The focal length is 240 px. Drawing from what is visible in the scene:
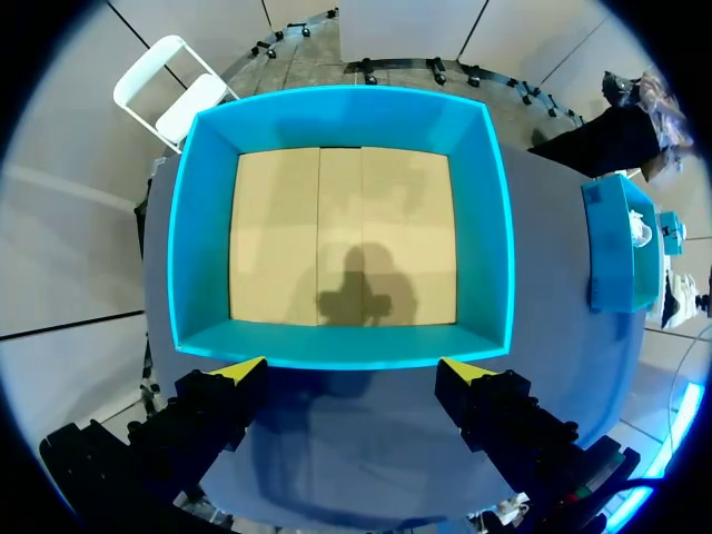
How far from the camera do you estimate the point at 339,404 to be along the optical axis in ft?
1.126

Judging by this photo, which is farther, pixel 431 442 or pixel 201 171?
pixel 431 442

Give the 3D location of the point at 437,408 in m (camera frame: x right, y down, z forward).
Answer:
(0.147, 0.239, 0.344)

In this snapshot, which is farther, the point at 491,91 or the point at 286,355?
the point at 491,91

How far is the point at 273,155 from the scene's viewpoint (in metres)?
0.336

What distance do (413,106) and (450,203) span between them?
6.52 inches

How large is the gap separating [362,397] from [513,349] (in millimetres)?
288

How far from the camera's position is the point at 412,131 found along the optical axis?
11.25 inches

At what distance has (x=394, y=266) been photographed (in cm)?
33.9

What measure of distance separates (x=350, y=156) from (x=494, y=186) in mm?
219

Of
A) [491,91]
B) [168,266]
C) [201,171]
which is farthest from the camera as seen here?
[491,91]

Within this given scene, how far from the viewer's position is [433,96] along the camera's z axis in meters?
0.204

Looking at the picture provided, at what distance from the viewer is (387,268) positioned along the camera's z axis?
1.112 feet

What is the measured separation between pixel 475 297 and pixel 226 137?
1.400 ft

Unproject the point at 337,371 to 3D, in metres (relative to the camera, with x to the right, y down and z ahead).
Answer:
(-0.025, 0.153, 0.343)

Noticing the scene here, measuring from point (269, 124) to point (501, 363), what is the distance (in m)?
0.539

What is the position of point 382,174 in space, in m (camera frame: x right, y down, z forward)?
(0.043, -0.151, 0.338)

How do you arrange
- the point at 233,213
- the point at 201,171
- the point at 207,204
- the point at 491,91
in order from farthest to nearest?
the point at 491,91 → the point at 233,213 → the point at 207,204 → the point at 201,171

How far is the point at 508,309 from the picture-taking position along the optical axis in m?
0.205

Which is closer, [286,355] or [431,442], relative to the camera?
[286,355]

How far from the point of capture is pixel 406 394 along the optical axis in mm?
344

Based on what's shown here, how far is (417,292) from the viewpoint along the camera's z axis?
0.339 meters

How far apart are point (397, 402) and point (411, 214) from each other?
0.994 feet
